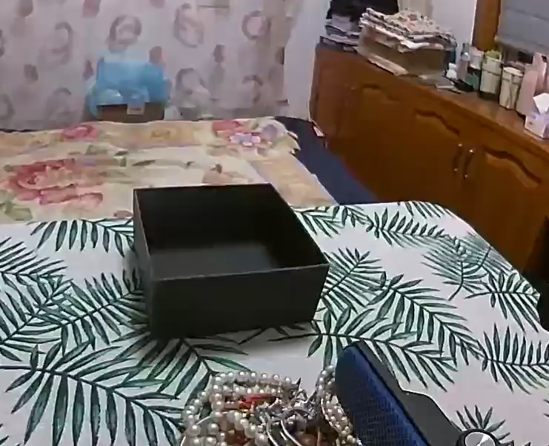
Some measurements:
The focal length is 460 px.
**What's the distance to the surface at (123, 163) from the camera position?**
123.0 centimetres

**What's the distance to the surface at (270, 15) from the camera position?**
210.6 centimetres

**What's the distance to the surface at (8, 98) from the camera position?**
179.8 centimetres

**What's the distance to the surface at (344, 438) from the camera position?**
24.6 centimetres

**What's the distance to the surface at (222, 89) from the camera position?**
219.6 centimetres

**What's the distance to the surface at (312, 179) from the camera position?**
131.4 centimetres

